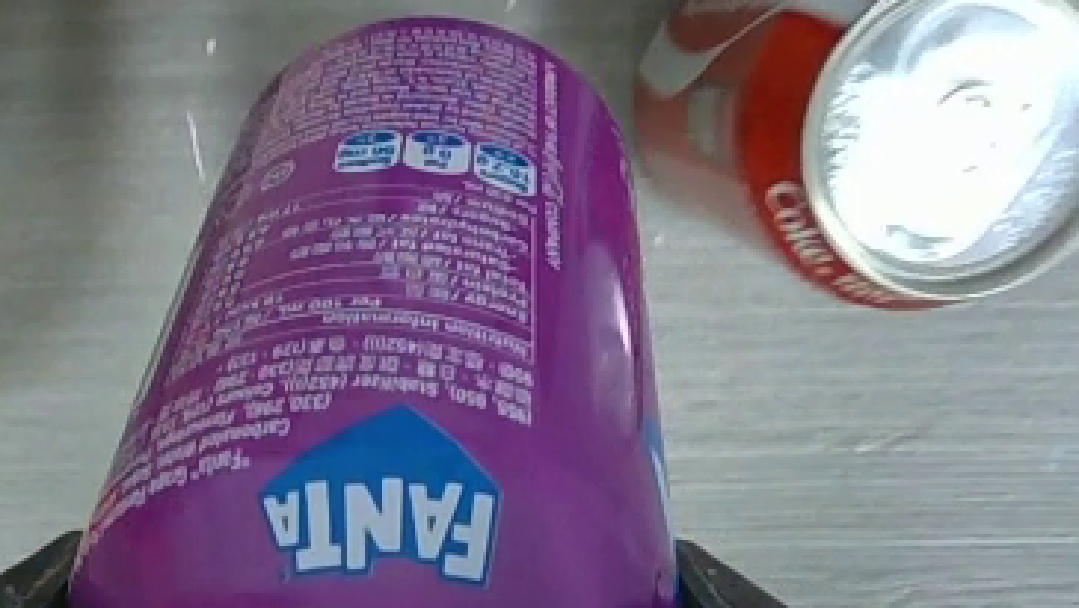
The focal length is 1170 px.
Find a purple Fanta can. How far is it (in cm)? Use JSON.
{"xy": [410, 464], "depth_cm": 10.8}
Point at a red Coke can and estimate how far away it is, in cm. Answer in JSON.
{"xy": [914, 108], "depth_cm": 18.4}
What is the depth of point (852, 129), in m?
0.186
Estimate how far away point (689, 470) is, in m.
0.323
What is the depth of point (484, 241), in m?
0.130
